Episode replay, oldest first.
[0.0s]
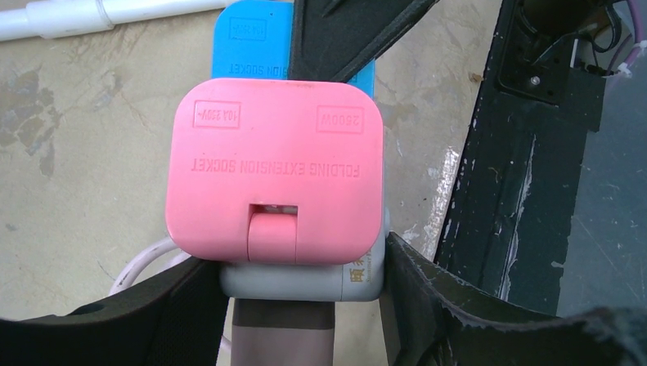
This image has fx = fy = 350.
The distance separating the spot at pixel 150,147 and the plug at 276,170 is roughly 28 centimeters.
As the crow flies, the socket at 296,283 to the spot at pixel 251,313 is 3 centimeters.
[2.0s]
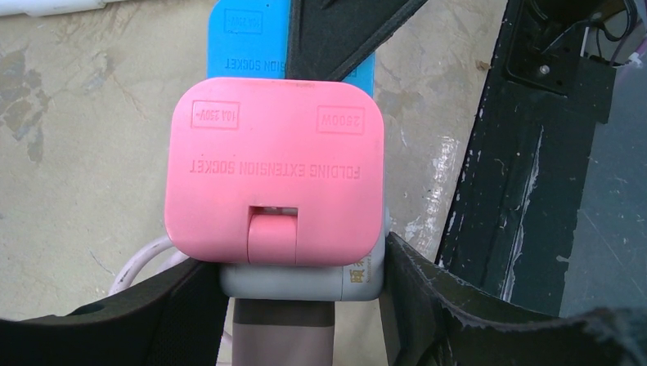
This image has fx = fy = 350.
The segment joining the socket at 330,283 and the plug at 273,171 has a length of 4 centimeters.
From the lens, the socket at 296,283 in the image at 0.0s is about 12 centimeters away.
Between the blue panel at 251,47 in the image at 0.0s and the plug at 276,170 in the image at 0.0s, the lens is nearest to the plug.
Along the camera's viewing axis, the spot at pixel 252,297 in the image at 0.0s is 13 centimeters out.
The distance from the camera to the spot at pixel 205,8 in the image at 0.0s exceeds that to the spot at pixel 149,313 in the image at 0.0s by 29 centimeters.
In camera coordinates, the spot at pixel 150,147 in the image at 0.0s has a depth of 34 centimeters.
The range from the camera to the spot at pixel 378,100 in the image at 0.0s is 36 centimeters.
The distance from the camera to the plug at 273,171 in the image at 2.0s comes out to 10 centimeters.
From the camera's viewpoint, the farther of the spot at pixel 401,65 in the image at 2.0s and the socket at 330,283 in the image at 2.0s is the spot at pixel 401,65 in the image at 2.0s.
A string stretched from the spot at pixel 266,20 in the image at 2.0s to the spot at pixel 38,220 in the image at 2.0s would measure 30 centimeters.
